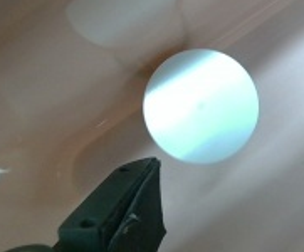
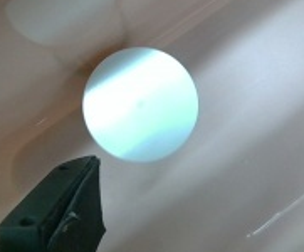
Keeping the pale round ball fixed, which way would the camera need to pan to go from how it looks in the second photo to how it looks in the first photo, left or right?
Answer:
Left.
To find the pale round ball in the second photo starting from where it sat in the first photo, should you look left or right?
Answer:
Left.
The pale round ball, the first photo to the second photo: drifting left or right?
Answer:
Left.
